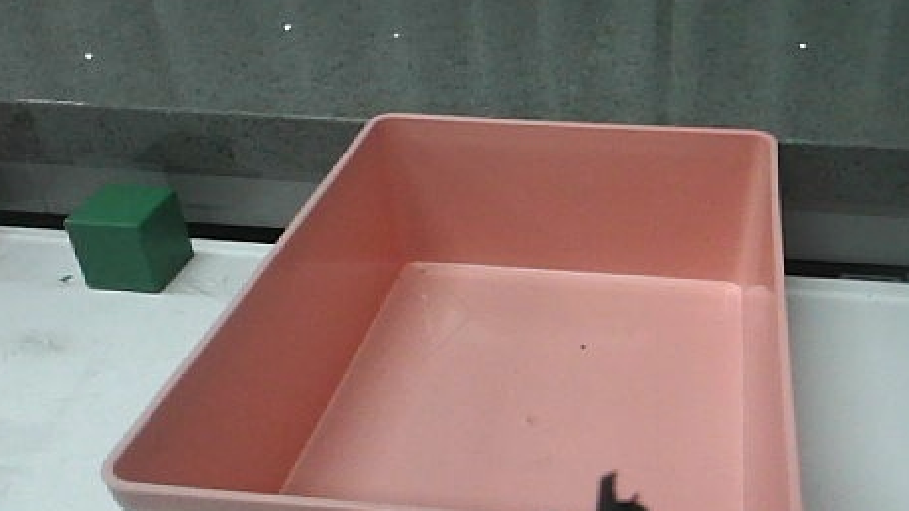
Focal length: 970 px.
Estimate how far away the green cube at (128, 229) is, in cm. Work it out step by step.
Actual span ~ 6.6 cm
Edges: (128, 185), (128, 290)
Apparent span = 290 - 185 = 105 px
Distance from the camera = focal length * actual span / apparent span = 970 * 6.6 / 105 = 61.0 cm
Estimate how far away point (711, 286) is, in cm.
60.2
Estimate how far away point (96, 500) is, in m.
0.466
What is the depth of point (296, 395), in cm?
47.4
